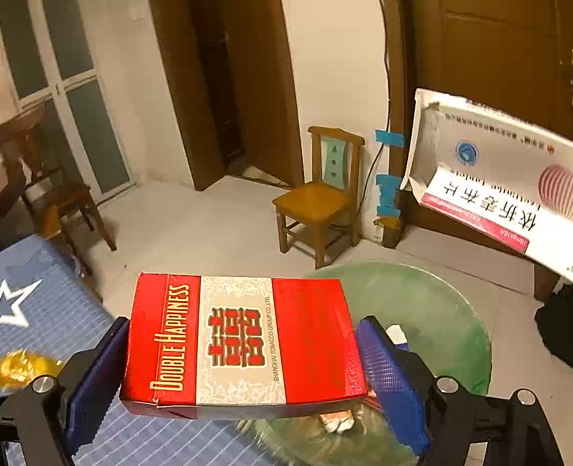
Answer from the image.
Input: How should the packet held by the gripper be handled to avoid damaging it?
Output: Grip it gently by its sides, without crushing it
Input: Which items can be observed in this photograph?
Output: The view includes a red and white packet held between dark gripper fingers, a green bin, a patterned blue cloth, a yellow object, wooden chairs, doors and a spiral-bound printed item.
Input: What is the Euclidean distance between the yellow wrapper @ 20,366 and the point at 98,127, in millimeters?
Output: 2195 mm
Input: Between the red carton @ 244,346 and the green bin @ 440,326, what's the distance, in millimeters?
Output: 288 mm
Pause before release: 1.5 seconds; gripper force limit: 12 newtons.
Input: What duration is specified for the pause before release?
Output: 1.5 seconds
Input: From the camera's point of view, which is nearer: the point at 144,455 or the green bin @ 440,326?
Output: The point at 144,455
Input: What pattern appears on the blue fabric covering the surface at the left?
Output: White star-like shapes and thin stripes
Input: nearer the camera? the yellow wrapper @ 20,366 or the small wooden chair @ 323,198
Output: The yellow wrapper
